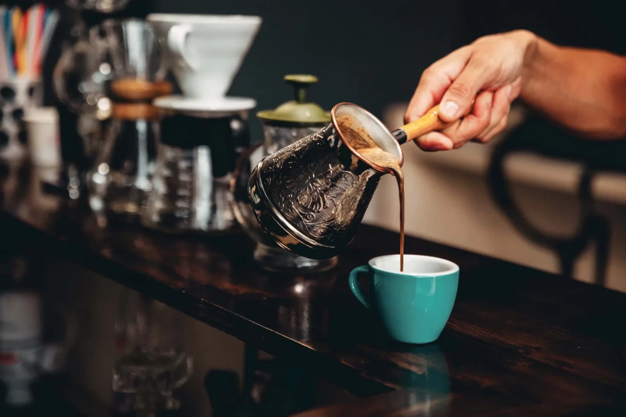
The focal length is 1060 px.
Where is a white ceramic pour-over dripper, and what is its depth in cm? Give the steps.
Pixel: (205, 49)
Endpoints: (163, 47), (247, 51)
Size in pixels = √((247 − 163)² + (51 − 47)²) = 84 px
Real size ≈ 8.4 cm
Depth = focal length × real size / size in pixels = 1060 × 8.4 / 84 = 106.0 cm
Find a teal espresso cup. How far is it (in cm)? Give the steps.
Pixel: (409, 295)
Endpoints: (350, 277), (451, 307)
Size in pixels = √((451 − 350)² + (307 − 277)²) = 105 px
Real size ≈ 8.1 cm
Depth = focal length × real size / size in pixels = 1060 × 8.1 / 105 = 81.8 cm
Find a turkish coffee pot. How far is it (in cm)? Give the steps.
Pixel: (324, 182)
Endpoints: (265, 234), (437, 106)
Size in pixels = √((437 − 265)² + (234 − 106)²) = 214 px
Real size ≈ 16.9 cm
Depth = focal length × real size / size in pixels = 1060 × 16.9 / 214 = 83.7 cm
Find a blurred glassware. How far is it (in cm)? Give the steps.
Pixel: (128, 122)
Endpoints: (117, 216), (140, 20)
Size in pixels = √((140 − 117)² + (216 − 20)²) = 197 px
Real size ≈ 22.5 cm
Depth = focal length × real size / size in pixels = 1060 × 22.5 / 197 = 121.1 cm
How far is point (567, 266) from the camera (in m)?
1.57
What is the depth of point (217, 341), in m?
0.93
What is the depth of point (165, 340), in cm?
94.9
